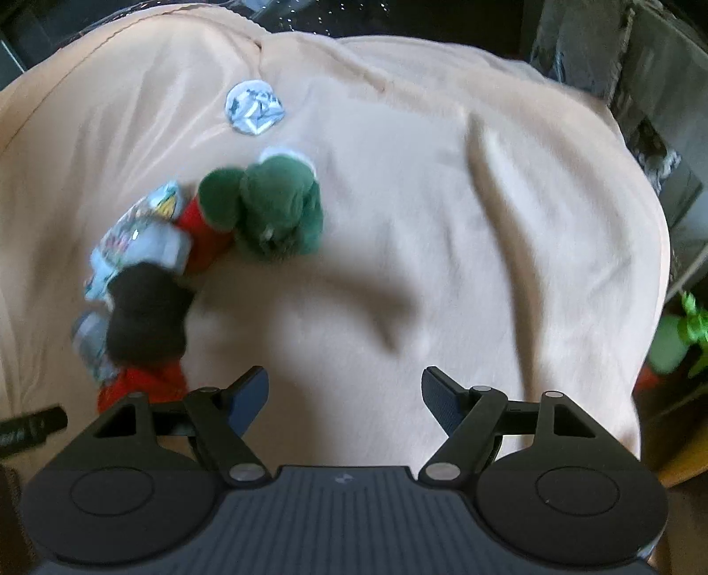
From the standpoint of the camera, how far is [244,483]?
2.01 inches

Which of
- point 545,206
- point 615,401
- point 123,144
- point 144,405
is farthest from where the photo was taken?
point 123,144

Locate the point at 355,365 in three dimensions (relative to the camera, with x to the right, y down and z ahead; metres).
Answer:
(0.006, 0.041, 0.197)

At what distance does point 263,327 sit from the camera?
21.8cm

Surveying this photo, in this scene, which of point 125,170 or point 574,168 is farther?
point 125,170

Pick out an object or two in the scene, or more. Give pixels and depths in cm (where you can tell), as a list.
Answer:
- green plant (682,332)
- cloth (443,221): 22.4 cm
- black sock (146,314): 16.3 cm

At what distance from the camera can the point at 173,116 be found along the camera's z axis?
0.299 meters

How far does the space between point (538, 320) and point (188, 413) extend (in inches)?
7.86

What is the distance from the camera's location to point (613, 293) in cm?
17.9

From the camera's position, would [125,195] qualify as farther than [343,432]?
Yes

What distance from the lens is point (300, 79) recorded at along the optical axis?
0.310 metres

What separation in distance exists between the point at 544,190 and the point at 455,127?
10.1cm

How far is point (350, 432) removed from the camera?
181 mm

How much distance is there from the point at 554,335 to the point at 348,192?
0.185 meters

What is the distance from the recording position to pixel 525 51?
39.6cm

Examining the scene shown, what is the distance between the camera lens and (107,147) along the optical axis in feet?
0.869

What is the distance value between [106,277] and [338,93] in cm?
28.5

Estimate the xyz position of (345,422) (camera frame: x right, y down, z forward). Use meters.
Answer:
(0.000, 0.074, 0.184)
